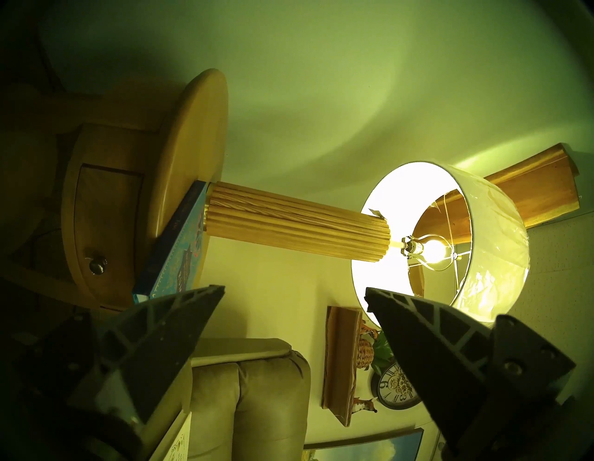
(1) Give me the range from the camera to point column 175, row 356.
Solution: About 0.076m.
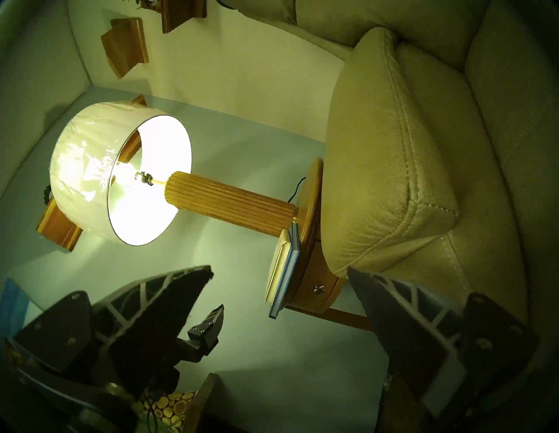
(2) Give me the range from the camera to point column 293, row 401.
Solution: About 0.748m.
